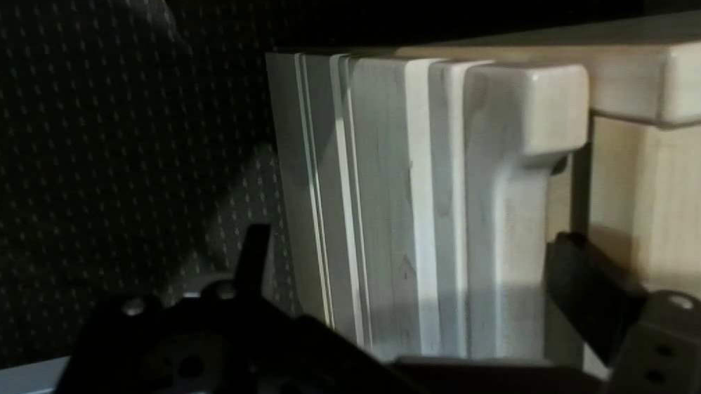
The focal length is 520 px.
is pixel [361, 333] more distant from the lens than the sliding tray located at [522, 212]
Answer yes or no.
Yes
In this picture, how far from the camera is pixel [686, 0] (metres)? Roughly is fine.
0.81 metres
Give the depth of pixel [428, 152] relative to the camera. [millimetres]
221 millimetres
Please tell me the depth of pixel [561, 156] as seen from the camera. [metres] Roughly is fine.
0.16 metres
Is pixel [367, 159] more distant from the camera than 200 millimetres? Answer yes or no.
Yes
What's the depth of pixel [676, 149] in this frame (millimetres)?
135 millimetres
